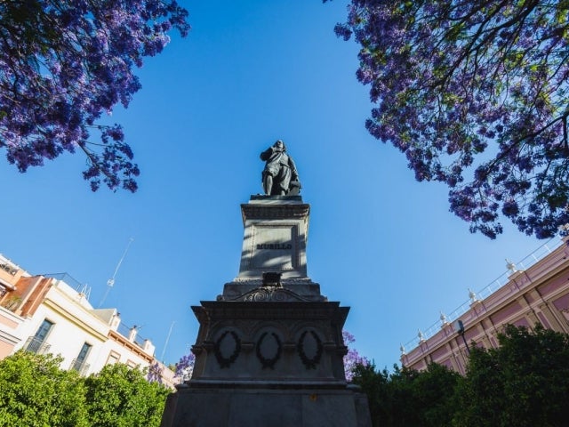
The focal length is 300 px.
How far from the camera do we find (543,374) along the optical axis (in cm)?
992

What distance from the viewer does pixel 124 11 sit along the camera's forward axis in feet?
20.3

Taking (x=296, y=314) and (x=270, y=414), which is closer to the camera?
(x=270, y=414)

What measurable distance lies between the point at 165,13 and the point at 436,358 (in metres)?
32.2

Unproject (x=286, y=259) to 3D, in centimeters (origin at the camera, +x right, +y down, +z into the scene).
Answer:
(4, 88, 575)

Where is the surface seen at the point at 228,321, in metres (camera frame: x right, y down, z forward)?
(-0.84, 1.64, 4.58)

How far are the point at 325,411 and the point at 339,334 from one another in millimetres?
1122

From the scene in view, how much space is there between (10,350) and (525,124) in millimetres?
23837

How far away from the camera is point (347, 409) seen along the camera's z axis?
12.4 ft

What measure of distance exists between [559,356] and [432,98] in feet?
32.9

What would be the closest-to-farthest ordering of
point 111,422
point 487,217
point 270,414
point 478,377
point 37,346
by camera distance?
point 270,414 < point 487,217 < point 478,377 < point 111,422 < point 37,346

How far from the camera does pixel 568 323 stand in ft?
54.6

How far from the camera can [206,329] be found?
4663 mm

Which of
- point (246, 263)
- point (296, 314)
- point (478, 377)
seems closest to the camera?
point (296, 314)

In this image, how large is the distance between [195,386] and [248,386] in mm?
698

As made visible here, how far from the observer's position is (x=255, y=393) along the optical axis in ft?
12.7

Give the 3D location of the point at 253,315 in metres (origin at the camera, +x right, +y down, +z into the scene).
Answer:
(-0.47, 1.56, 4.60)

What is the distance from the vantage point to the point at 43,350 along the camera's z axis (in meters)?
18.1

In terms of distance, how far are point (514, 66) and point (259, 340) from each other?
25.5ft

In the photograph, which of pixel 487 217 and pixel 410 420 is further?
pixel 410 420

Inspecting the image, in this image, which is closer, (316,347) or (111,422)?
(316,347)

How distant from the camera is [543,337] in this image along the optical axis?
11091mm

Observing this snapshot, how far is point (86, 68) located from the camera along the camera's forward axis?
6.13 metres
